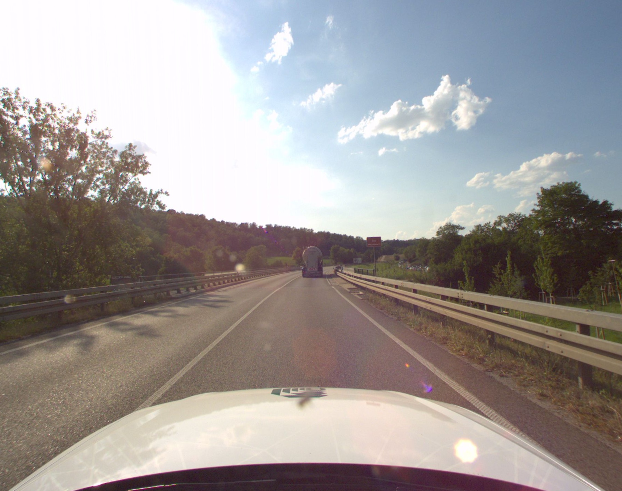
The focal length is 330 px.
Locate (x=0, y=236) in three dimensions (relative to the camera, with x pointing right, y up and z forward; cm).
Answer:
(-2701, 78, 2741)

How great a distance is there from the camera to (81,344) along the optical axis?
6.19m

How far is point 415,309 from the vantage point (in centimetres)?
1010

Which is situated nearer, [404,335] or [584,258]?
[404,335]

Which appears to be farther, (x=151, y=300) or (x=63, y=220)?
(x=63, y=220)

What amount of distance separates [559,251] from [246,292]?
5270 cm

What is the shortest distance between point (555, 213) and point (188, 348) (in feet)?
200

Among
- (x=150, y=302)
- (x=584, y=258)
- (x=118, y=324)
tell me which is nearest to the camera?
(x=118, y=324)

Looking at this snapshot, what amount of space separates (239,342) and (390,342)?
2.95 m

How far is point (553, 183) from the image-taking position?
54.9 m

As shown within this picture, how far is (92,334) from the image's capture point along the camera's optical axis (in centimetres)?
715

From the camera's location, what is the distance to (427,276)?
157ft

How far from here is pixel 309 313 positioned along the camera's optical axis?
1016cm

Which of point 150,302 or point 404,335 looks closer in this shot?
point 404,335

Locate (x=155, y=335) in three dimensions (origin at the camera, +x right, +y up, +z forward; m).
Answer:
(-3.40, -1.94, 6.95)

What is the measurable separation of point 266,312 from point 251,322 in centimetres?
181

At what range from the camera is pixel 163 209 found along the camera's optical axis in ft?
116

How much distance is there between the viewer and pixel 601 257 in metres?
52.3

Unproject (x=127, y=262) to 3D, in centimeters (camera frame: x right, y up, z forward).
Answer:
(-2038, -194, 3540)

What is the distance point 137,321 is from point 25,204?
29.0 metres

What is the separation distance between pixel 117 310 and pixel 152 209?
91.7 ft

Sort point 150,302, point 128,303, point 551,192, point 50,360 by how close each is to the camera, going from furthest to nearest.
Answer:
point 551,192, point 150,302, point 128,303, point 50,360

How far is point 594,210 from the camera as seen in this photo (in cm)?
5213
